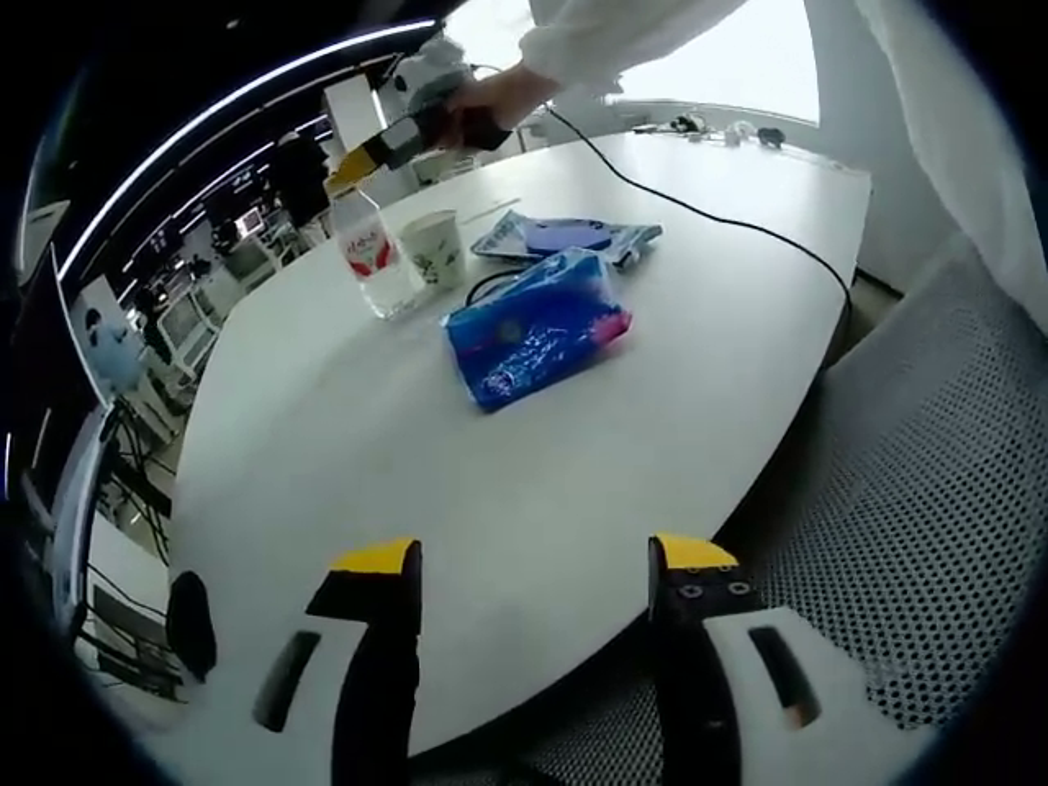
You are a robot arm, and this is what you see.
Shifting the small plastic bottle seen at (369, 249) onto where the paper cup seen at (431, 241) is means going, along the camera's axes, 55 millimetres to the right, 18 millimetres up and 36 millimetres forward.
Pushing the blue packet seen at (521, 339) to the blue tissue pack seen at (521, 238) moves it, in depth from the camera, farther
